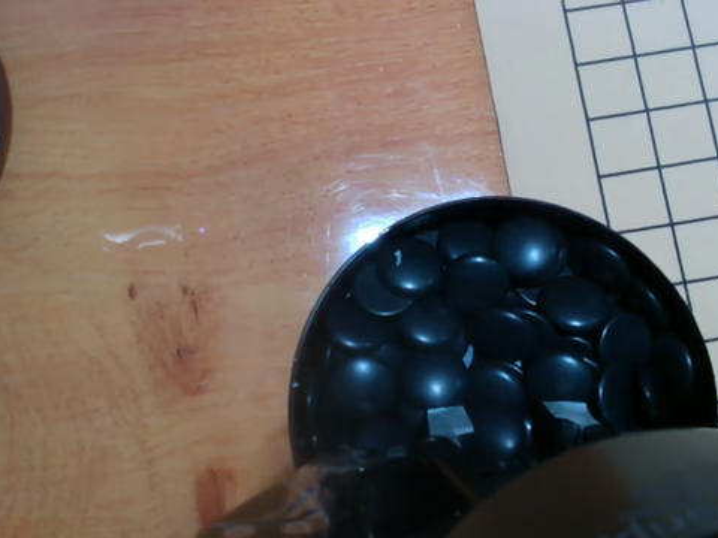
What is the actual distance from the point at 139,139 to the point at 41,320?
3.01 inches

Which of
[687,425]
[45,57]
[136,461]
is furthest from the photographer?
[45,57]

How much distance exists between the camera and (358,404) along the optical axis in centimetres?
21.5

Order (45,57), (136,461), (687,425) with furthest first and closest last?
1. (45,57)
2. (136,461)
3. (687,425)

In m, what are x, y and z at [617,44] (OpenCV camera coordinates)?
(0.102, -0.089, 0.264)

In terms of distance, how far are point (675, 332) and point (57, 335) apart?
21.5 cm

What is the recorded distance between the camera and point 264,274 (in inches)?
10.08

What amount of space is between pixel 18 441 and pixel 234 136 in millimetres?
136

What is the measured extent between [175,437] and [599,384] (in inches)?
5.87

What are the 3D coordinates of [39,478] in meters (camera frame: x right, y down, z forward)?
(-0.114, 0.075, 0.248)

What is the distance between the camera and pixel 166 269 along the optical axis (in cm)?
25.7

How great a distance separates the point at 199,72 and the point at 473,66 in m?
0.107

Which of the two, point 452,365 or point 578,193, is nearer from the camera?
point 452,365

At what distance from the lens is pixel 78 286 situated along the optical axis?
25.7 cm

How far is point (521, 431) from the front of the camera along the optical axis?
213mm

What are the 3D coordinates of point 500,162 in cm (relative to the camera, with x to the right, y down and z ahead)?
(5.5, -4.1, 26.0)

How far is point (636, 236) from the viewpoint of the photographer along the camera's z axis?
25.5cm

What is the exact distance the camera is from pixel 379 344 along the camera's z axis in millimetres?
218

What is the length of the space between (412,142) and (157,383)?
0.430 feet

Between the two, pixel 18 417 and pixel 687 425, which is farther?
pixel 18 417

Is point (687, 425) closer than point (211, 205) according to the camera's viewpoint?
Yes

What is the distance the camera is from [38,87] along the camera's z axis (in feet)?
0.875

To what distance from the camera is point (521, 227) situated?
21.7 cm
